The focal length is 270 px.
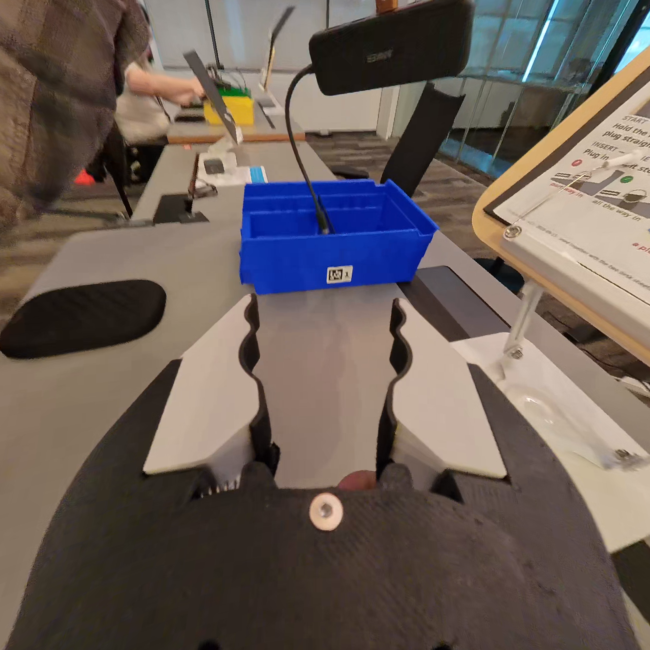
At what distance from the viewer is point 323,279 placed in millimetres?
435

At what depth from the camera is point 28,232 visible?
2120 millimetres

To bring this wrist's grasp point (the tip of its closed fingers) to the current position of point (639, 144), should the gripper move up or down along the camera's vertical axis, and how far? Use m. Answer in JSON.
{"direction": "up", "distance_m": 0.122}

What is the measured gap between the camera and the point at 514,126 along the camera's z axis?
4.140m

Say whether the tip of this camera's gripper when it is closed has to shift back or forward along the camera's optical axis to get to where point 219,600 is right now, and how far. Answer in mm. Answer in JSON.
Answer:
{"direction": "back", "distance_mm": 113}

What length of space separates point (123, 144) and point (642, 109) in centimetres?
230.7

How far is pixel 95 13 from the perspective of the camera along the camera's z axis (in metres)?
0.185

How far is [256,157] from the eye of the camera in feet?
4.431

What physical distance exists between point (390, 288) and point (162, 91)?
168.9 centimetres

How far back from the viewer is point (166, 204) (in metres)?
0.944

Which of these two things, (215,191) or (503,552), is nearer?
(503,552)

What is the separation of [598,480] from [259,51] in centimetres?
532.7

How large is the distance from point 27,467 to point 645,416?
2.105ft

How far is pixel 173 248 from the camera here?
0.524m

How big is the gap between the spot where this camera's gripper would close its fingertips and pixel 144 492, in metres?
0.115

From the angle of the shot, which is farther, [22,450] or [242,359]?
[22,450]

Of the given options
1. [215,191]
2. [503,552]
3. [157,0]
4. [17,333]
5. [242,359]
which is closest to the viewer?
[503,552]

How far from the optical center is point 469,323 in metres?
0.407

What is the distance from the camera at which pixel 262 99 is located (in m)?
2.338

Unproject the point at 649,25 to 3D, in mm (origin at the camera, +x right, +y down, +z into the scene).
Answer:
(3802, -3516, 3198)

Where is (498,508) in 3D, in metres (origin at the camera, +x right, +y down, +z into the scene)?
(0.034, 0.036, 0.054)

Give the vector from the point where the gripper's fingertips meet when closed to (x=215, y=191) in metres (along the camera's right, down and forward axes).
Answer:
(-0.411, -0.486, 0.867)

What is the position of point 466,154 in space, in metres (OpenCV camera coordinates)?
(2.030, -2.443, 3.917)

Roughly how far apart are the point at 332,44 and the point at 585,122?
0.773ft

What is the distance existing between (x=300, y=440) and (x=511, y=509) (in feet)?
0.809

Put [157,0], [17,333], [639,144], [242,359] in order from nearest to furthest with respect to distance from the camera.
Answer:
[242,359] → [639,144] → [17,333] → [157,0]

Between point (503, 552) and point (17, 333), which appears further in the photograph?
point (17, 333)
